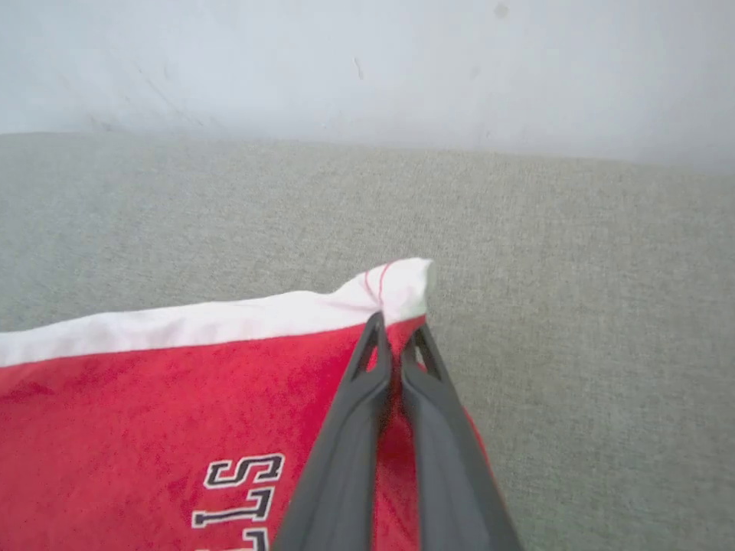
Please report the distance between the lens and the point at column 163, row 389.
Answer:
162 mm
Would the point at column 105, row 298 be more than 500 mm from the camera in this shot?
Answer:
No
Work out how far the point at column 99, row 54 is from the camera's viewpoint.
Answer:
436 mm
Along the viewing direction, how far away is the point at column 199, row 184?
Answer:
291 mm
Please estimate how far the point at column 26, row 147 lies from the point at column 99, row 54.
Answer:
132 mm
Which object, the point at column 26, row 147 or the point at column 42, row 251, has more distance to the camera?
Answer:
The point at column 26, row 147
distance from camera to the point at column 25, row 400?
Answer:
166 mm
